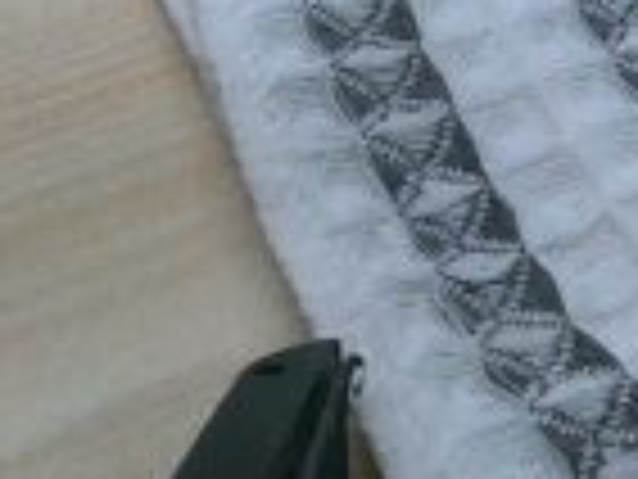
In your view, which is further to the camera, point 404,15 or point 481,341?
point 404,15

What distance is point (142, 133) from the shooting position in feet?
0.43

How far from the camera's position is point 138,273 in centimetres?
12.1

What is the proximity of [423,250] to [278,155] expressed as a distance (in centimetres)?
2.2

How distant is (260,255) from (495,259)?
0.03m

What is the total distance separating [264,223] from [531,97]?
0.04m

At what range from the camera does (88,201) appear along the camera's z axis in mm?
126

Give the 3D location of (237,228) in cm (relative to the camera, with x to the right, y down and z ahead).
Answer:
(-0.9, -0.1, 12.3)

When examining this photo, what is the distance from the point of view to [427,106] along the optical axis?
129 millimetres

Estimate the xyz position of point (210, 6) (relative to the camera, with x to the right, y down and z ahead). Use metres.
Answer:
(-0.013, -0.030, 0.136)

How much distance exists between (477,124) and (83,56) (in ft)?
0.17

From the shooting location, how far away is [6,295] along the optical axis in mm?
121

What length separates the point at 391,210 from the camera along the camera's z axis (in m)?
0.12

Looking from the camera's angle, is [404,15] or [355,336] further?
[404,15]

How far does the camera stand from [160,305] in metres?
0.12

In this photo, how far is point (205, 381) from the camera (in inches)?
4.53

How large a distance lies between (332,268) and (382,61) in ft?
0.10

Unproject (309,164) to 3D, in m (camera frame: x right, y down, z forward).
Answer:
(-0.001, -0.009, 0.125)

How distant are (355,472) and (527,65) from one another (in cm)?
5.8

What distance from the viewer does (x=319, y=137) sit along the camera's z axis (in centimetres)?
12.7
